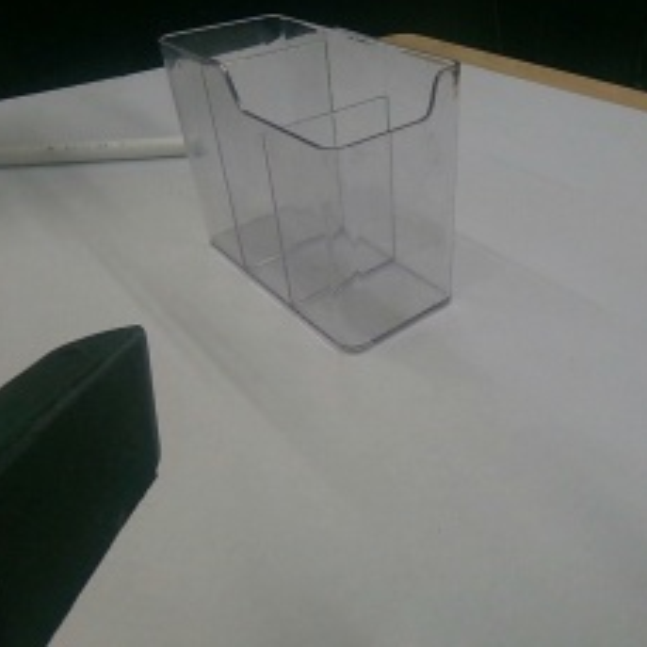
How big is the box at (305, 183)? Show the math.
Real size ≈ 13.3 cm
Endpoints: (302, 316), (310, 22)
Size in pixels = √((310 - 302)² + (316 - 22)²) = 294 px
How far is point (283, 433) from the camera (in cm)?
21.5
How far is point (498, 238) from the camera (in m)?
0.318
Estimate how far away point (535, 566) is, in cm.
17.2
